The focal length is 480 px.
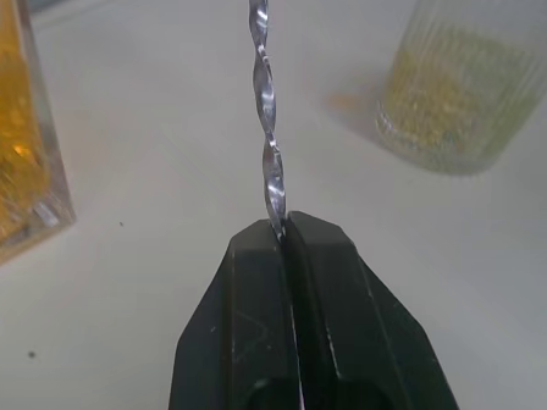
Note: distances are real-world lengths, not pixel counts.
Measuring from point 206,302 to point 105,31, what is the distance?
0.224m

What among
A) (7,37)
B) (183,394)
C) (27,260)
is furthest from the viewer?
(27,260)

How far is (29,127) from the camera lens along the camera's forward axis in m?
0.148

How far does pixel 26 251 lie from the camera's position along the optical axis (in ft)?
0.523

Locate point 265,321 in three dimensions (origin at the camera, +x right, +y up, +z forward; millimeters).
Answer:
(-1, -15, 65)

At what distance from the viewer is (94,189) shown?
18.1 cm

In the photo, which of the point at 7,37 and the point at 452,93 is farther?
the point at 452,93

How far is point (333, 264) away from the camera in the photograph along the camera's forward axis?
0.243 ft

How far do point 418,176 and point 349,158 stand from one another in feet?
0.100

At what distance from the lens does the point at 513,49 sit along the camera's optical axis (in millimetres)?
189

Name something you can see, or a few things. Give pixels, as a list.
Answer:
- long spoon (261, 78)

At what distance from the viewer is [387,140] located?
226 millimetres

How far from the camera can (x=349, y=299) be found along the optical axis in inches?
2.68

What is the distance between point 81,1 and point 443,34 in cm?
19.8

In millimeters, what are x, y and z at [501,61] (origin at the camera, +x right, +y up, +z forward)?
(89, 57, 192)

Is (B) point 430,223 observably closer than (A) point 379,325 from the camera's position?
No

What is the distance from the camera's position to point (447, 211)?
204mm
